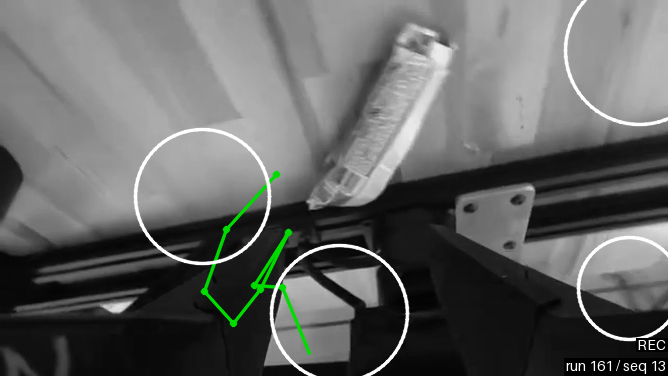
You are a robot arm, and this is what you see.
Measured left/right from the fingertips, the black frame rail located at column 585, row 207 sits 17.3 cm right.
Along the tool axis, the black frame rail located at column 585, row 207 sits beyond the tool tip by 12.8 cm.
